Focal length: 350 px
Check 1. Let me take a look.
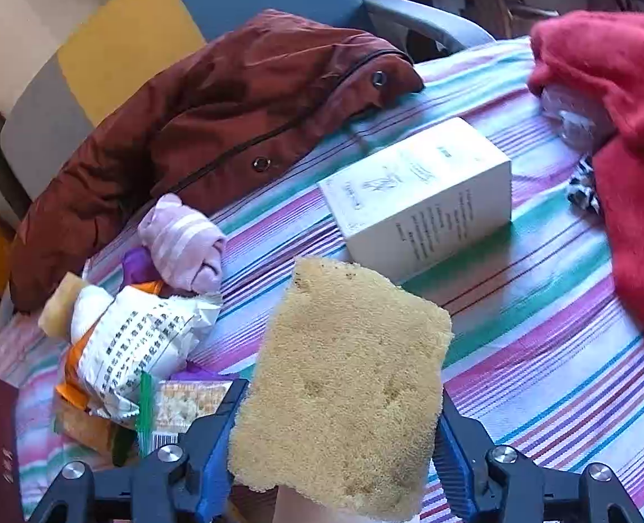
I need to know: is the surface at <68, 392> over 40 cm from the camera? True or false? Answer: false
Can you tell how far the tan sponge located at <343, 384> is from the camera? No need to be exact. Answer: ~10 cm
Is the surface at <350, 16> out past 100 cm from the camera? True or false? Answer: false
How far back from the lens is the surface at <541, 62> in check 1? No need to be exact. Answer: ~22 cm
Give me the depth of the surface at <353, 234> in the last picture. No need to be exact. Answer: ~16 cm
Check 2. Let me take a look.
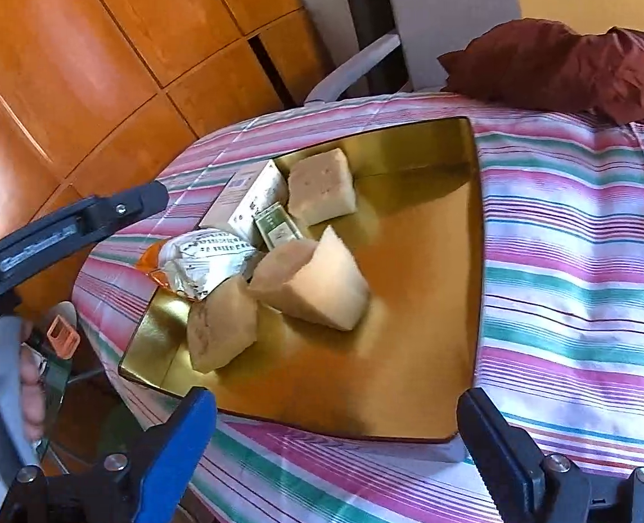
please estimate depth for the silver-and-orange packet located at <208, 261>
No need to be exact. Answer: ~27 cm
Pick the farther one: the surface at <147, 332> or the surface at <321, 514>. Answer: the surface at <147, 332>
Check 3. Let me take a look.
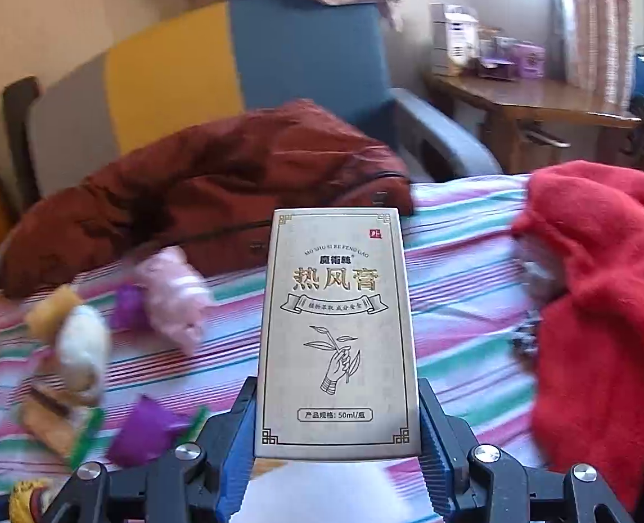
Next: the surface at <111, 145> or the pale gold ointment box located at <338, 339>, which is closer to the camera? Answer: the pale gold ointment box located at <338, 339>
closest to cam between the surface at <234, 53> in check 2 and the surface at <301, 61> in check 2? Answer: the surface at <234, 53> in check 2
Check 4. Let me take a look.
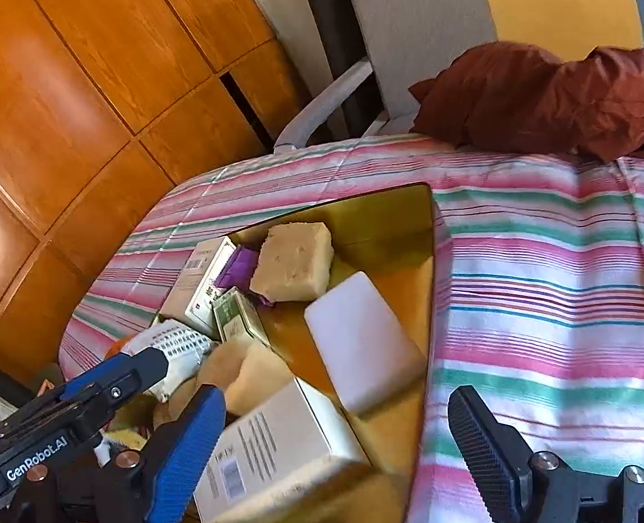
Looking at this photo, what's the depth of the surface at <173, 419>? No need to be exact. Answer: ~24 cm
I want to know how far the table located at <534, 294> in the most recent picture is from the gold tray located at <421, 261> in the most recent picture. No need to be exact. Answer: ~10 cm
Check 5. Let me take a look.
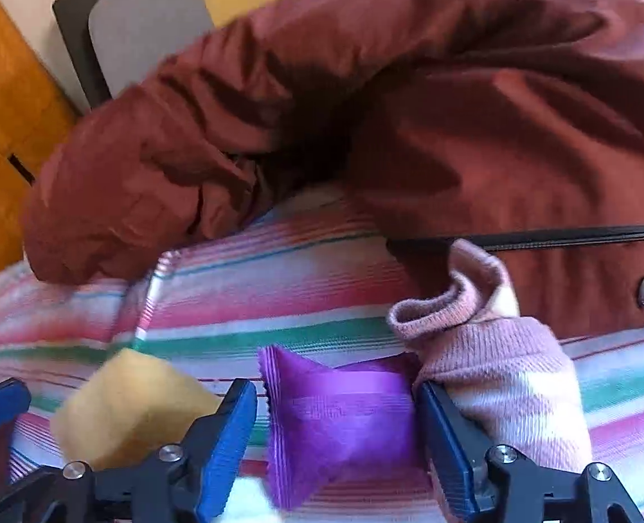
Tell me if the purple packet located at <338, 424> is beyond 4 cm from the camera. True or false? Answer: true
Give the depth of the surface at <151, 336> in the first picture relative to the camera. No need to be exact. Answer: ~18 cm
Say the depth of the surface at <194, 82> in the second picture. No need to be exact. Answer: ~92 cm
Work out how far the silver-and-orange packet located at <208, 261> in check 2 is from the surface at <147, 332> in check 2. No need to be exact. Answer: ~9 cm
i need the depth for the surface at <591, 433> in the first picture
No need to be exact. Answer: ~10 cm
